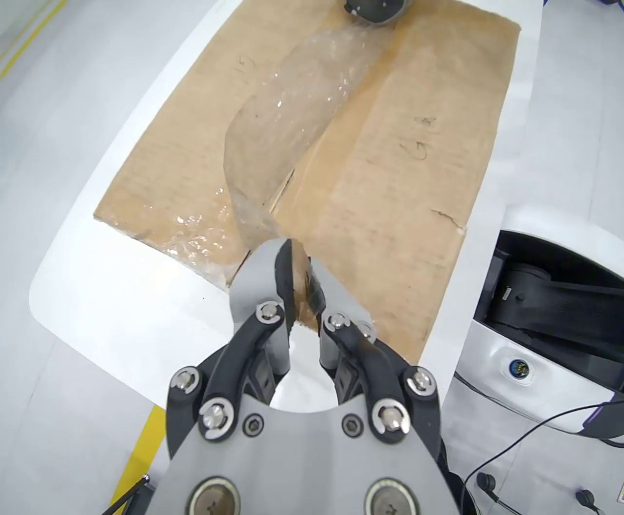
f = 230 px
**Question:** Estimate the distance between the camera and the point at x=516, y=452. Measure in cm.
**Answer:** Depth: 80.9 cm.

**Question:** Tell me how far it is between the point at x=78, y=295 and the point at x=233, y=347. Measure in cm.
**Answer:** Approximately 38.4 cm.

**Question:** in the picture how much farther away the point at x=488, y=487 is than the point at x=150, y=270
Measure in cm.
**Answer:** 44.5 cm.

**Question:** Compute the norm of the vector from the point at x=488, y=487 to the point at x=516, y=452. Measure in cm.
**Answer:** Looks like 17.6 cm.

**Question:** Please report the distance between the lens and the point at x=78, y=295. Measure in cm.
**Answer:** Estimated at 31.9 cm.

**Question:** Tell me the depth offset from the point at x=233, y=347 to the point at x=185, y=172. Measure in cm.
**Answer:** by 8.6 cm

**Question:** What is the Euclidean distance between the point at x=428, y=381 and the point at x=185, y=172 (cm)?
**Answer:** Best guess: 18.5 cm.

